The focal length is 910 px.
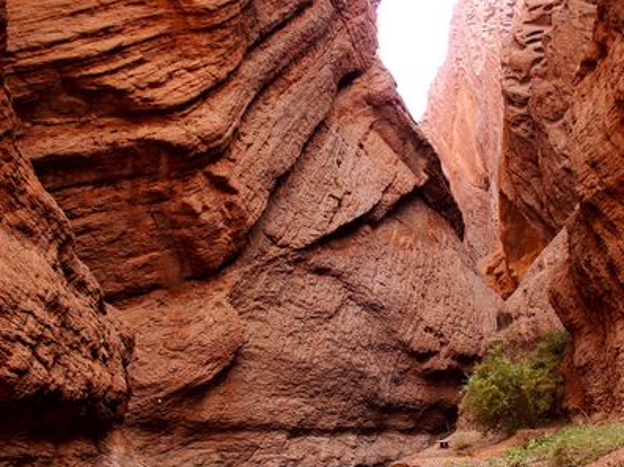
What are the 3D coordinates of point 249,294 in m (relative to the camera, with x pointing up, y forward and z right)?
(-1.52, 22.81, -1.55)

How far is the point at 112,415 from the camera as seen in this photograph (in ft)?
51.1

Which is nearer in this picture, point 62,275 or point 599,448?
point 599,448

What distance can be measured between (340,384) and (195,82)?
8.42 m

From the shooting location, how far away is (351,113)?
92.4ft

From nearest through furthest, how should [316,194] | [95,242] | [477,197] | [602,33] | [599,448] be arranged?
[599,448], [602,33], [95,242], [316,194], [477,197]

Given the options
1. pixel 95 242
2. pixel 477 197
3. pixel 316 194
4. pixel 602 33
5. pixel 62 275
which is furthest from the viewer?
pixel 477 197

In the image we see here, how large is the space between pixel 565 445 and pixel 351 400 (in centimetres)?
1391

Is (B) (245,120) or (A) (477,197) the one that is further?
(A) (477,197)

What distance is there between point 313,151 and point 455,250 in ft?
23.2

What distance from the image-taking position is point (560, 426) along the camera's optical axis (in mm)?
17276

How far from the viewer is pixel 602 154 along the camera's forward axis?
54.0ft

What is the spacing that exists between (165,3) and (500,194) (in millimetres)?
15474

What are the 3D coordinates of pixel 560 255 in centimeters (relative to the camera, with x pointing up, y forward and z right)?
(-60, 2468, 683)

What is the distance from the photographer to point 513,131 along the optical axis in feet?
94.3

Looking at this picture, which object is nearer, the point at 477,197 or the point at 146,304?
the point at 146,304

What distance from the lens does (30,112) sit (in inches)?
812

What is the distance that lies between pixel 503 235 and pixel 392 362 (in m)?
9.74

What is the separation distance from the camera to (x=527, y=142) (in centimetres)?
2840

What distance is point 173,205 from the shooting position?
21427mm

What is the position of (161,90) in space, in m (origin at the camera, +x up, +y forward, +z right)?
(3.22, 21.11, -3.38)

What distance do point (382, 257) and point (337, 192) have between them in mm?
2372

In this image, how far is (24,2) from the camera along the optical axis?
20.8m
